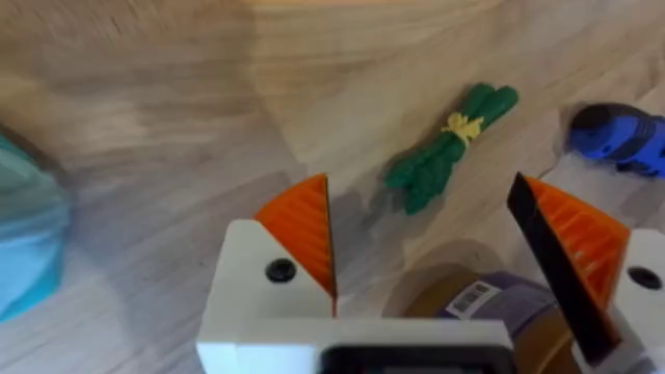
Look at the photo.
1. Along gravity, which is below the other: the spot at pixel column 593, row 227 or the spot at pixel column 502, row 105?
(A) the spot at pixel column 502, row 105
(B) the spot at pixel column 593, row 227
A
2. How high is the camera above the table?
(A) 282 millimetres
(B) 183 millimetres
B
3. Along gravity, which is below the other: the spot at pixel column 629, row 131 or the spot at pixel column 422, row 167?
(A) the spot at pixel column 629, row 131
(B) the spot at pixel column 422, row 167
B
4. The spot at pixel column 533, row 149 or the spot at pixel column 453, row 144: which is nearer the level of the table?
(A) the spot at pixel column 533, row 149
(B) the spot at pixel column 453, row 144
A
